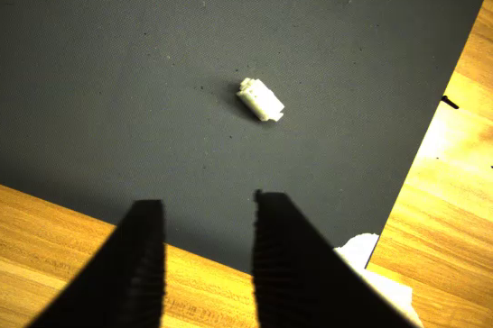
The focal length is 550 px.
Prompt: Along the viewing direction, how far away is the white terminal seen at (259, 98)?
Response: 26.2 centimeters or so.

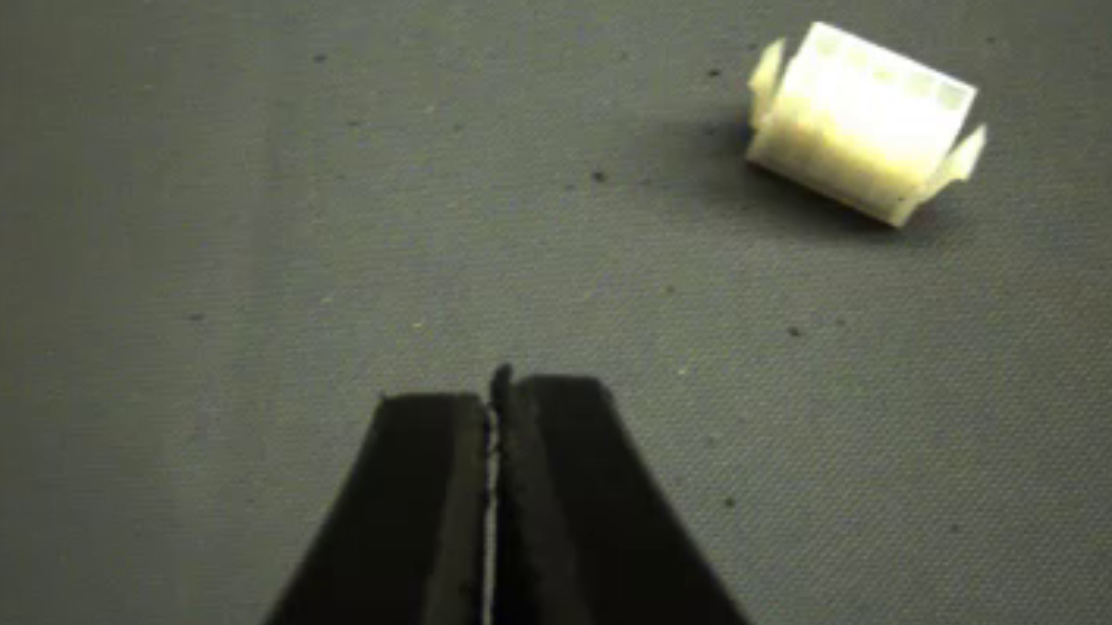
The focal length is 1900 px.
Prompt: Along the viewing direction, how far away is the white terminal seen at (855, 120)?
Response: 21.1 centimeters or so.

